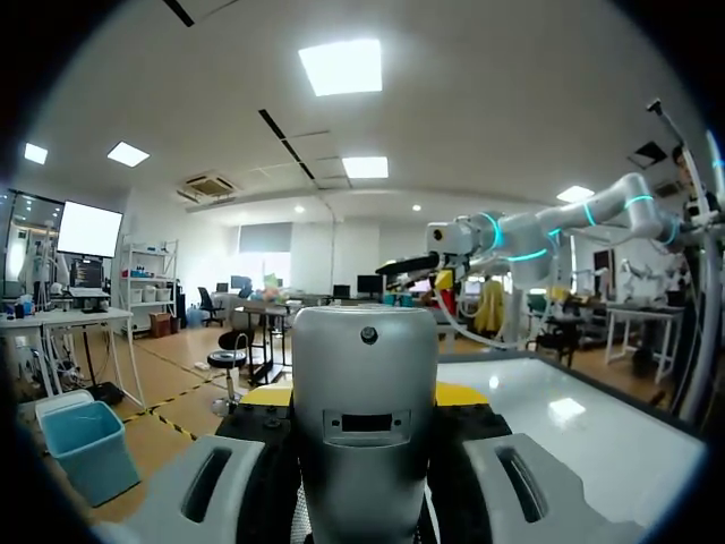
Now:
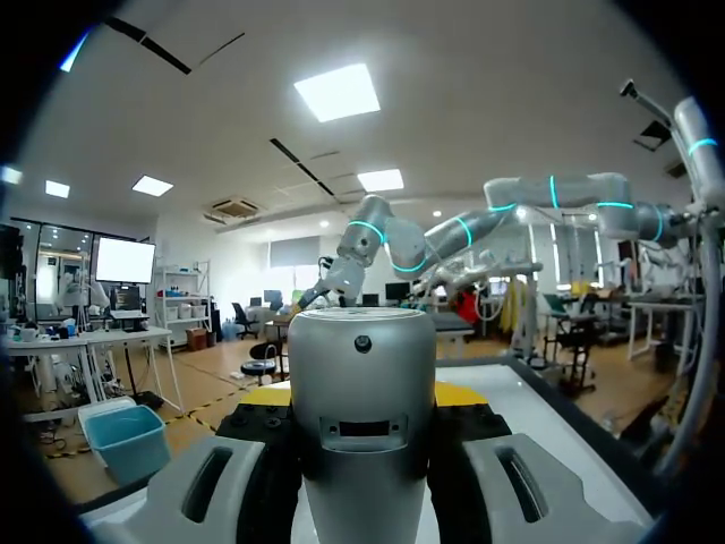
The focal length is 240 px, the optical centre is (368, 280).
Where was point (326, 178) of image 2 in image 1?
[310, 160]
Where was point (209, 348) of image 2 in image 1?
[172, 335]
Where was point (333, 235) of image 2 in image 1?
[307, 222]
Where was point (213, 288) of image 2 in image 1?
[179, 270]
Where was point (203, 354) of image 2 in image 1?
[166, 341]
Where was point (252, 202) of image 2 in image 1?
[228, 180]
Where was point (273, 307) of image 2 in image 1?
[242, 294]
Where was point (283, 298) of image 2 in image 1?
[253, 285]
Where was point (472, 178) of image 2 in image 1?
[459, 175]
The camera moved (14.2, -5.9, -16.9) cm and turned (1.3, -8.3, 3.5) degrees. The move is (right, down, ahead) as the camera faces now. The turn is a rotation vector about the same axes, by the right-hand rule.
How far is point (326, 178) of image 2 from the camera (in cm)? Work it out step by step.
In image 1: (310, 160)
Lens distortion: too large to triangulate
Estimated depth ~ 316.4 cm
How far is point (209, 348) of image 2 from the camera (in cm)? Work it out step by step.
In image 1: (172, 335)
Lens distortion: too large to triangulate
Estimated depth ~ 362.2 cm
